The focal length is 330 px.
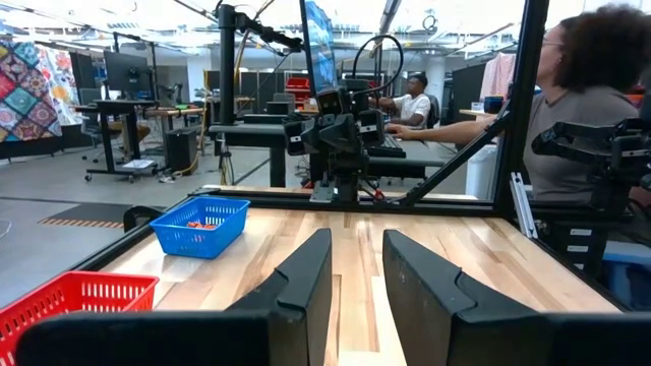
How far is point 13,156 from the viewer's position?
14.760 feet

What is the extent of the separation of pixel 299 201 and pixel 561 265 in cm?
51.4

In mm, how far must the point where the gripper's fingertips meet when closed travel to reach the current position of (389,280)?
17

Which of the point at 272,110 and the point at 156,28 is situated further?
the point at 156,28

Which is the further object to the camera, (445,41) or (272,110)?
(445,41)

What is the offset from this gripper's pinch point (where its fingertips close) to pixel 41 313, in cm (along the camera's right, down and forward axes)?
(-30.5, 11.2, 22.6)

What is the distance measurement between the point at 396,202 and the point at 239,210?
1.163ft

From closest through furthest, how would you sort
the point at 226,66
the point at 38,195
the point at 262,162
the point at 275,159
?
1. the point at 226,66
2. the point at 275,159
3. the point at 38,195
4. the point at 262,162

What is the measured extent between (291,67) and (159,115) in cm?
198.3

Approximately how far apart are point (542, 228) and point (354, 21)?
4.442 meters

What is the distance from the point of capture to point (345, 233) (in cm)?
64.5

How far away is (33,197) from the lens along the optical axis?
3.286 metres

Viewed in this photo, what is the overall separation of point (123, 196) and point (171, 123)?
1385mm

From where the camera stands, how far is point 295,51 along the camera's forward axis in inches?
52.39

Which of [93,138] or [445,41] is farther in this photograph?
[93,138]

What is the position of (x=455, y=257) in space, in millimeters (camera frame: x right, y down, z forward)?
(214, 121, 554)

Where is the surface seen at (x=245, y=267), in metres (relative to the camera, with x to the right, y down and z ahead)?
(-0.127, 0.125, 0.505)

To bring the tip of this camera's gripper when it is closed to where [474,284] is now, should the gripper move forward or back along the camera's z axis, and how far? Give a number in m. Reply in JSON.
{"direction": "back", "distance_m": 0.041}

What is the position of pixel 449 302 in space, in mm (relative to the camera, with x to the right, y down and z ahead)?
(23, 22, 62)

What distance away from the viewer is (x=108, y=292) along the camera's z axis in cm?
36.7

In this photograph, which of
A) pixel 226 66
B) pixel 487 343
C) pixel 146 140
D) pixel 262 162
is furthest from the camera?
pixel 146 140

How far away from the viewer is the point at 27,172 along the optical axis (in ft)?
13.615

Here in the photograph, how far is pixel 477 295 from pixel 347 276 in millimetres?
439

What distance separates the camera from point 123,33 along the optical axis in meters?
4.638

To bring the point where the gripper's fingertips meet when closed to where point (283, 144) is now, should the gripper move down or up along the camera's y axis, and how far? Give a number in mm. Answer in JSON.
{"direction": "up", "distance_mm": 158}

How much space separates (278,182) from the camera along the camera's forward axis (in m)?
2.912

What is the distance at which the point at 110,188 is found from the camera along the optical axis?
3.608 metres
